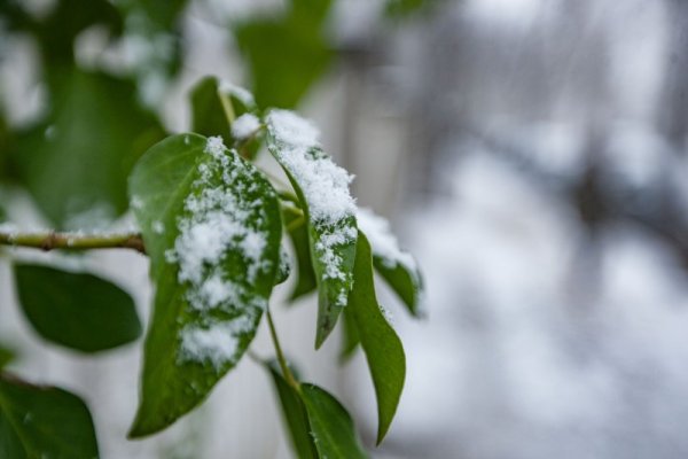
Query: Give an estimate of the overall length of the clump of snow located at 211,251.
Result: 1.7 in.
Query: Seen from the camera, which is farther off, the clump of snow located at 211,251 or the snow patch located at 383,240?
Result: The snow patch.
Query: Before I pick it up, is the clump of snow located at 211,251 wider than 0.35 in? Answer yes or no.
Result: Yes.
Query: I'd like the distance from the camera to the plant stem located at 280,354.
Result: 9.3 in.
